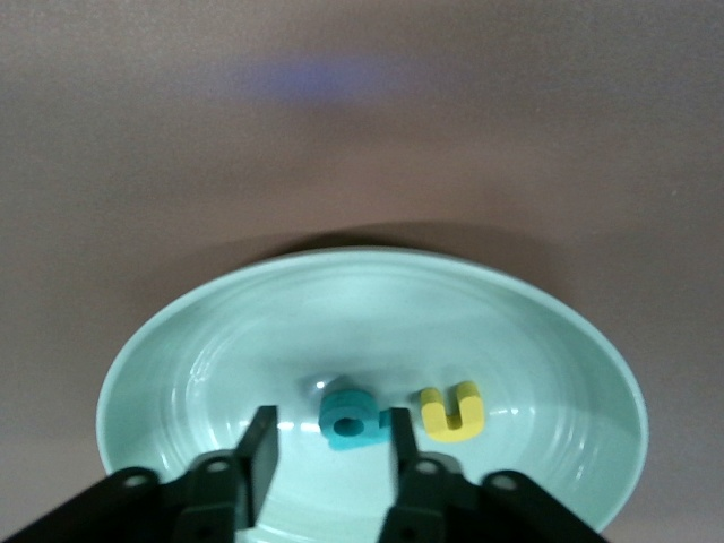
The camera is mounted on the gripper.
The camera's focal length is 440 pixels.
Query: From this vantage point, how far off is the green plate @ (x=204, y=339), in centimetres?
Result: about 15.2 centimetres
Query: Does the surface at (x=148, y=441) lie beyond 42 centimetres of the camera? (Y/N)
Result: N
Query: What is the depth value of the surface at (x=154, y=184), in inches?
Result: about 5.2 inches
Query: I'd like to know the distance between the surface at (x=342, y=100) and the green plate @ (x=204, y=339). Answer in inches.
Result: about 3.6 inches
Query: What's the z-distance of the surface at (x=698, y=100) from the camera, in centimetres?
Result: about 11.6 centimetres
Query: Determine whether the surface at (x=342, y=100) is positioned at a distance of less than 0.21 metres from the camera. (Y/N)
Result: Y
